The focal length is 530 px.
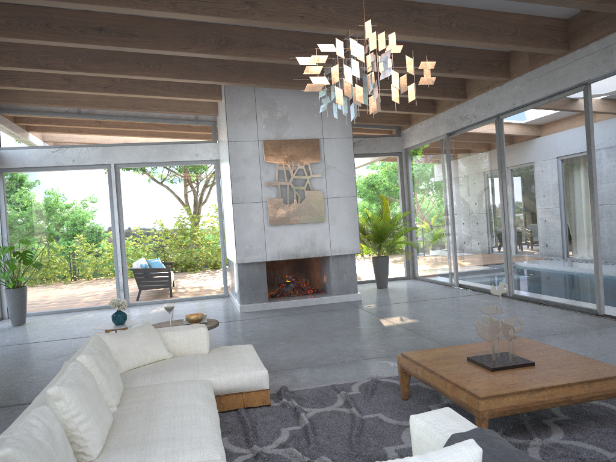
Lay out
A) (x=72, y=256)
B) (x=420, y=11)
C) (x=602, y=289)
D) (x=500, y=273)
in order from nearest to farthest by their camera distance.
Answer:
(x=420, y=11) < (x=602, y=289) < (x=500, y=273) < (x=72, y=256)

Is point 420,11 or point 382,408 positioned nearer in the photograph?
point 382,408

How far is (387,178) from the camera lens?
11.2 meters

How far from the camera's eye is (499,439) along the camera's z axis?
1.88 metres

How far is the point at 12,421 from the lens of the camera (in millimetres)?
3997

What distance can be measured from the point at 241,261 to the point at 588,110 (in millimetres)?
5172

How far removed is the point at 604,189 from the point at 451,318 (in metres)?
6.89

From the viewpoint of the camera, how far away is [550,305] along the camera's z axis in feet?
23.3

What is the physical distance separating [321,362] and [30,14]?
5042 millimetres

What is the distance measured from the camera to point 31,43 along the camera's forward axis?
6.15m

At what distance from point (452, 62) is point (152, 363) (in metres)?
5.50

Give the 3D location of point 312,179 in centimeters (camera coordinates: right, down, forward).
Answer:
(7, -83, 862)

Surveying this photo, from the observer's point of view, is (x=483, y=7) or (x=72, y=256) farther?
(x=72, y=256)

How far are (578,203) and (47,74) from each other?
777cm

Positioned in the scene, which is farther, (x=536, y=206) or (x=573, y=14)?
(x=536, y=206)

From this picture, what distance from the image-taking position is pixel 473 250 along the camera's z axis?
9.03 meters

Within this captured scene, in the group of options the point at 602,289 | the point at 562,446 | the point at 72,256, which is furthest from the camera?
the point at 72,256

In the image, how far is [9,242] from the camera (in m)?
9.58

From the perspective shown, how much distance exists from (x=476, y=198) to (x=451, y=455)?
779 cm

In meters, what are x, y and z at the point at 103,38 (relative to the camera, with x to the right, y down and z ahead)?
(-2.38, -2.25, 6.22)

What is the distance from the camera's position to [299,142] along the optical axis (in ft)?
28.0

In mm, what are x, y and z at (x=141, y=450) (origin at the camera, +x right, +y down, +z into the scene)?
(-787, 1037, 2515)

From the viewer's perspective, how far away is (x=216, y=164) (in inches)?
408
